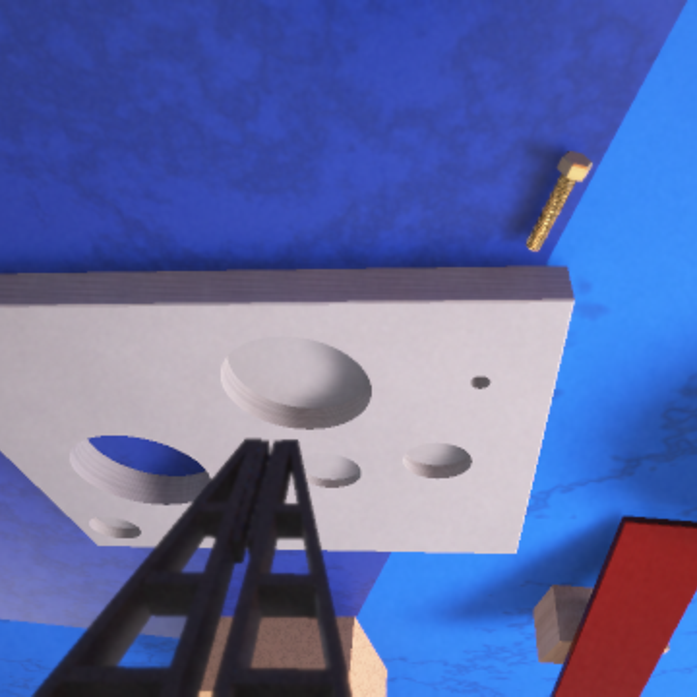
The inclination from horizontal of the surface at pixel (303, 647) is 90°.
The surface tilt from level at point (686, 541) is 18°.
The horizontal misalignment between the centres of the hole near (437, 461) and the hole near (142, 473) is 0.11 m.
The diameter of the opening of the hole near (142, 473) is 0.05 m.
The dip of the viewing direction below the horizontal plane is 41°.
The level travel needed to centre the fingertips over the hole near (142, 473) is 0.15 m.
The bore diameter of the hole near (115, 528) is 0.02 m.
